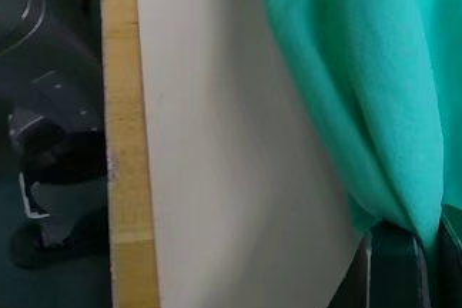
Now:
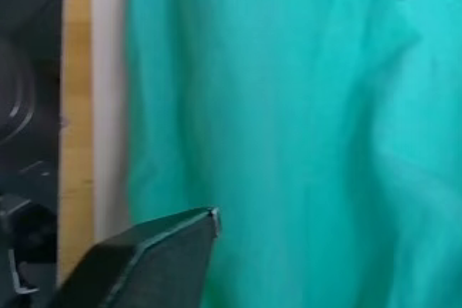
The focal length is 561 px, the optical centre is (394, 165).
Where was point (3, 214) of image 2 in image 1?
[14, 133]
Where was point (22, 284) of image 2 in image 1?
[32, 209]
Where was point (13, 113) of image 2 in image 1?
[24, 15]
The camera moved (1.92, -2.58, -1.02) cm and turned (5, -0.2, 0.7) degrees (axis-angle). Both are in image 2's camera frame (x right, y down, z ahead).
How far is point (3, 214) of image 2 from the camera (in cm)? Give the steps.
In image 1: (14, 133)
Lens distortion: too large to triangulate
Depth by eye ≈ 50.6 cm
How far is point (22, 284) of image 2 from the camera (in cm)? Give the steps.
In image 1: (32, 209)
Lens distortion: too large to triangulate
Depth by eye ≈ 61.3 cm
